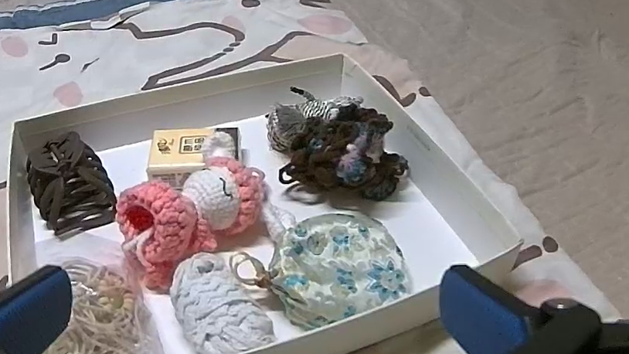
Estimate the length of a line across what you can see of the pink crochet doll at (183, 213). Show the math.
True span ≈ 10.6 cm
Edges: (128, 252), (251, 167)
Span in pixels = √((251 − 128)² + (252 − 167)²) = 150 px
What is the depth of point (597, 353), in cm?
7.5
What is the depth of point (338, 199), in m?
0.455
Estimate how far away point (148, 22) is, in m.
0.688
